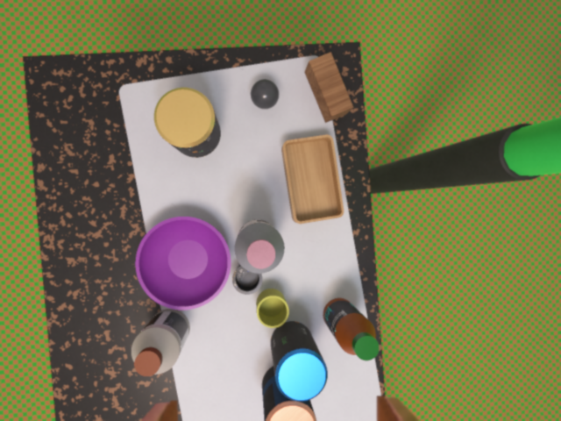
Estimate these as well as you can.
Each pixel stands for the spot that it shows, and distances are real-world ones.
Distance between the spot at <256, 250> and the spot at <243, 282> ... 7.6 in
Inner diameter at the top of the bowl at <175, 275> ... 4.8 in
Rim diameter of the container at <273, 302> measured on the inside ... 1.6 in
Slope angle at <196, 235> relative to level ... 32 deg
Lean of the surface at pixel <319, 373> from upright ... 90 deg
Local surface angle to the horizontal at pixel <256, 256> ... 0 deg
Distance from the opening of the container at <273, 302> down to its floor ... 1.8 in
